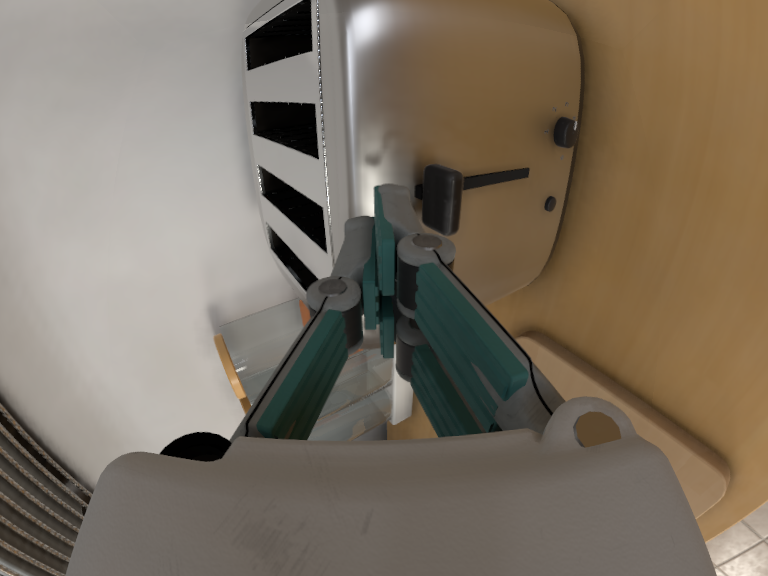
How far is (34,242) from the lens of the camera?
0.28 metres

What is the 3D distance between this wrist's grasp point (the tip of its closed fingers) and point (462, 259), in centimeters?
11.5

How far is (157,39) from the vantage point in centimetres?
26.9

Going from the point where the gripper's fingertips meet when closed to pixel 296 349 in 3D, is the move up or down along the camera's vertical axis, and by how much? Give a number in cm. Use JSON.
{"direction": "down", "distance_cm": 2.6}

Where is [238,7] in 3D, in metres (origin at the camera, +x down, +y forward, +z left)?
(-0.334, 0.300, 0.173)

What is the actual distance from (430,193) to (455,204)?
1.4 cm

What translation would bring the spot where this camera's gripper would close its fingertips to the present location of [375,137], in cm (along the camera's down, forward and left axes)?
(-6.0, 2.8, 0.2)

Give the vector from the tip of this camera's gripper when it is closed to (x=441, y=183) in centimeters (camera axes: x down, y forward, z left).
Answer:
(-3.7, 3.0, -2.9)

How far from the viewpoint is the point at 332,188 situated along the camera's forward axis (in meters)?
0.19

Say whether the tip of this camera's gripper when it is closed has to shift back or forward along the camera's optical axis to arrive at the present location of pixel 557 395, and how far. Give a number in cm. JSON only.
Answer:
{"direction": "back", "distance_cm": 7.6}

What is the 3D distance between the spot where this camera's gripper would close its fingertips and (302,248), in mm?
147

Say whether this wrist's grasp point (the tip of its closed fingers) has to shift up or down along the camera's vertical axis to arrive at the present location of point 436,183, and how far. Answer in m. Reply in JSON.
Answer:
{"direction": "up", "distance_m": 0.038}

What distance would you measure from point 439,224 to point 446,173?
0.087ft

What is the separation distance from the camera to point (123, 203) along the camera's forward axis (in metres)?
0.34

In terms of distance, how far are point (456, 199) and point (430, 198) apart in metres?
0.01

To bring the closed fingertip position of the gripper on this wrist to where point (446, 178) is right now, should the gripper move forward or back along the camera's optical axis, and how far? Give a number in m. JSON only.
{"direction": "forward", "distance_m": 0.026}

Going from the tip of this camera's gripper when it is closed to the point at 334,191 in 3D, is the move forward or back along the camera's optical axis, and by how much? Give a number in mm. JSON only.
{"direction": "forward", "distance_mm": 55}

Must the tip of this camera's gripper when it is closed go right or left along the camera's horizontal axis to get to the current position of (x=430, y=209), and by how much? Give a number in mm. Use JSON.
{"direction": "right", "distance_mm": 26}

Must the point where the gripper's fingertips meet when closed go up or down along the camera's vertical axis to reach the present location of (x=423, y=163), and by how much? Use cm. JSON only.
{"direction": "up", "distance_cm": 5.3}

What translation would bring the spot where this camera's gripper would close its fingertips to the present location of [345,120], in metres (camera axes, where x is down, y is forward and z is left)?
(-0.066, 0.022, 0.016)
